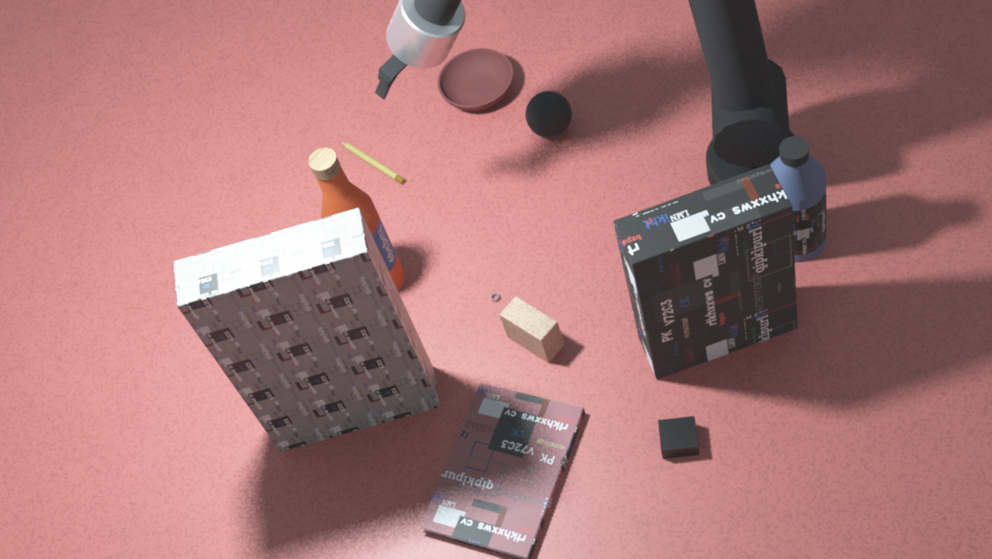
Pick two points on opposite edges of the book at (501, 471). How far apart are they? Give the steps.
True size ~ 17.8 cm
Opposite edges: (474, 546), (530, 395)
Apparent size = sqrt((530 - 474)**2 + (546 - 395)**2) = 161 px
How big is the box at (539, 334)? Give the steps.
True size ~ 7.7 cm
Opposite edges: (502, 310), (561, 348)
Apparent size = sqrt((561 - 502)**2 + (348 - 310)**2) = 70 px
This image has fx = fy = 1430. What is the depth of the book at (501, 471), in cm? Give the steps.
Depth = focal length * true size / apparent size = 1430 * 17.8 / 161 = 158.1 cm
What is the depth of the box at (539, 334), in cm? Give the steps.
Depth = focal length * true size / apparent size = 1430 * 7.7 / 70 = 157.3 cm
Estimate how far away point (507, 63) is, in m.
1.796
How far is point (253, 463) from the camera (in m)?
1.578
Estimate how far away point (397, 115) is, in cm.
182.0
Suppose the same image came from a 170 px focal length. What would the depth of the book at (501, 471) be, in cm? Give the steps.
Depth = focal length * true size / apparent size = 170 * 17.8 / 161 = 18.8 cm
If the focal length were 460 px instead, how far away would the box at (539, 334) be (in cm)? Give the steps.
Depth = focal length * true size / apparent size = 460 * 7.7 / 70 = 50.6 cm
